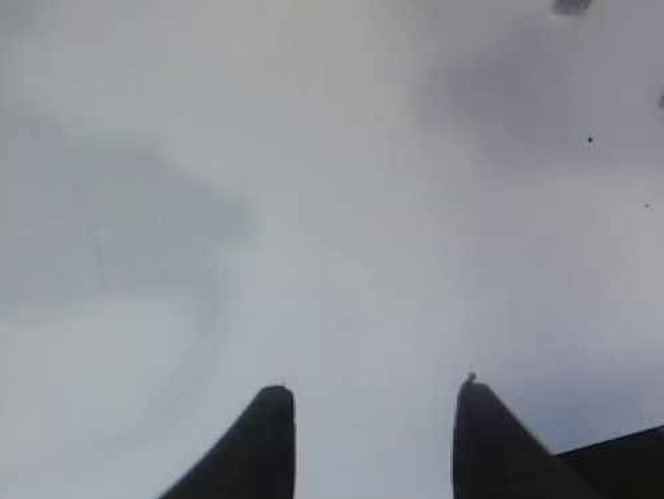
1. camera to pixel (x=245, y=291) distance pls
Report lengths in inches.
roughly 11.5 inches
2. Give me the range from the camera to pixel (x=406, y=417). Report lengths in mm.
roughly 300 millimeters
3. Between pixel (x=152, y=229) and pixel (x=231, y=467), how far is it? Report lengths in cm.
roughly 21.2 centimeters
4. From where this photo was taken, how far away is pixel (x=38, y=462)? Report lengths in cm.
roughly 28.6 centimeters
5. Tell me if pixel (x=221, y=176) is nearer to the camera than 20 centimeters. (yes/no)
no
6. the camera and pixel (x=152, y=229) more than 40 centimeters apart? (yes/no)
no
